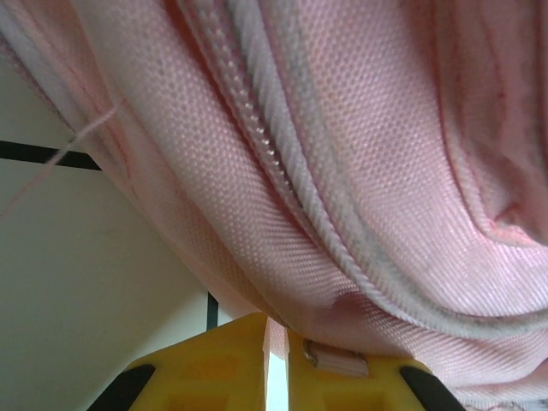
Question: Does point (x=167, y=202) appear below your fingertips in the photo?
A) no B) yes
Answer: A

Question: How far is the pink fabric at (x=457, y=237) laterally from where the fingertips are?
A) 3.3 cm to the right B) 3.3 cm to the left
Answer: A

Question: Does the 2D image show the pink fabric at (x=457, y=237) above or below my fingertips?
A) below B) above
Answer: B

